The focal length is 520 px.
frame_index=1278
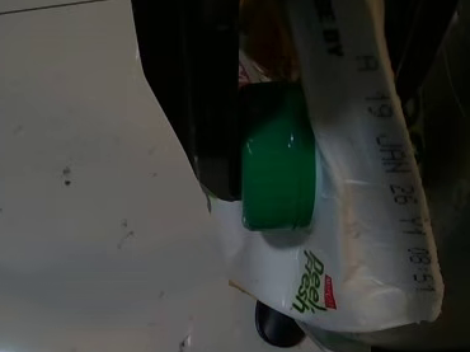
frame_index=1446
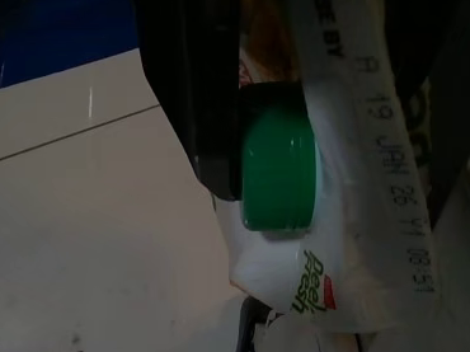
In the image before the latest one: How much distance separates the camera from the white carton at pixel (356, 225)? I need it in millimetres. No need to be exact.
Maybe 85 millimeters.
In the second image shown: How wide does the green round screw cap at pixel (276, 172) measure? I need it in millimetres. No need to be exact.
Probably around 12 millimeters.
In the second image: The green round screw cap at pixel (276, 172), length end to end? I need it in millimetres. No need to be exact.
20 millimeters.
